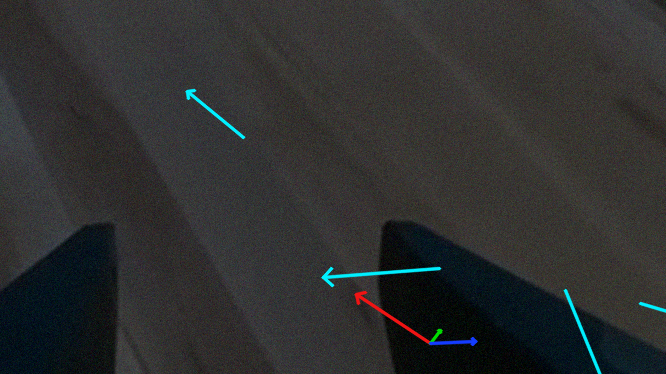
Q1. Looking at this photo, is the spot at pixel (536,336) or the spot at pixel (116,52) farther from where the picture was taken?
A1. spot at pixel (116,52)

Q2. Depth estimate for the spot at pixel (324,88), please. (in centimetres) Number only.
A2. 38.0

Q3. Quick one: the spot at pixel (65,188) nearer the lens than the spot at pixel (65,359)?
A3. No.

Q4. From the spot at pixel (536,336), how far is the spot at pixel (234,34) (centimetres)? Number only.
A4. 33.8

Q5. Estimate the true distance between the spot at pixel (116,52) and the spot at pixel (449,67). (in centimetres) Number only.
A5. 15.8

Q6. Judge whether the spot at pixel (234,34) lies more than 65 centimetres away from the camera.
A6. No.

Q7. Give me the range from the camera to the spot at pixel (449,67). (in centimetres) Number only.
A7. 38.3

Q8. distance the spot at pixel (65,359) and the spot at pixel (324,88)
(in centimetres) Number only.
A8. 31.3

